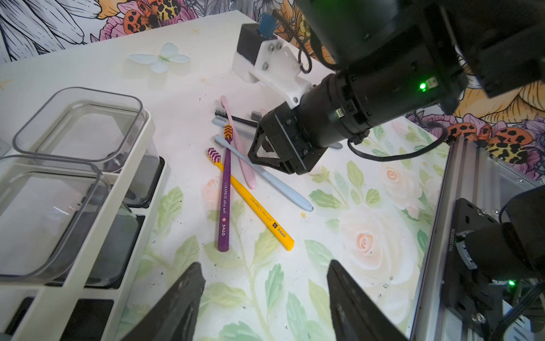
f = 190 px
The crossing yellow toothbrush @ (262, 210) — how far ahead of the fingertips along the approach axis, in mm? Tell me briefly.
Answer:
149 mm or so.
What's the distance between the gripper's fingertips and the purple toothbrush @ (224, 203), in mm? Tell me briefly.
Answer:
Looks like 173 mm.
